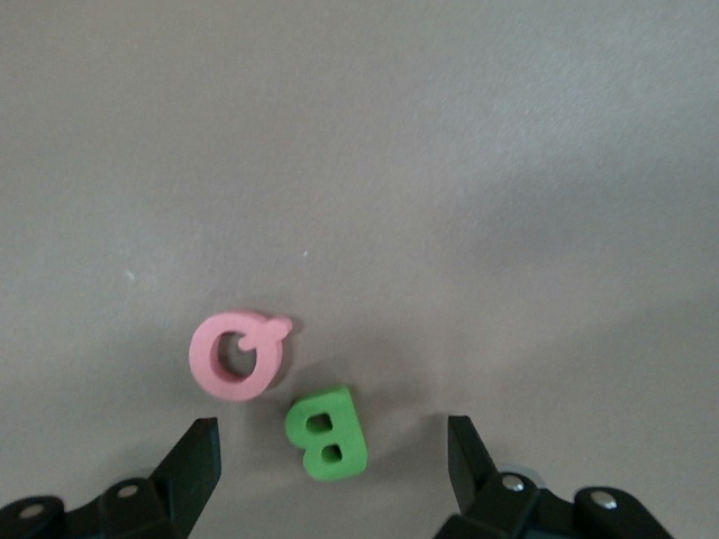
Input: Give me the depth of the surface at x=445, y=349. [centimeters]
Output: Roughly 15.9 centimetres.
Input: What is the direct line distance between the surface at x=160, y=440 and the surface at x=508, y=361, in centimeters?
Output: I get 13.7 centimetres.
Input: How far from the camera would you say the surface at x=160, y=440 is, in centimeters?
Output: 16.9 centimetres from the camera.
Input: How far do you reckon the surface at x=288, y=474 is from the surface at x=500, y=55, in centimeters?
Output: Around 17.3 centimetres.
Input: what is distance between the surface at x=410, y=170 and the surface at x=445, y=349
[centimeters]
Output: My estimate is 6.7 centimetres.
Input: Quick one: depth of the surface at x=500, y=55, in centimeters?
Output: Depth: 15.3 centimetres.
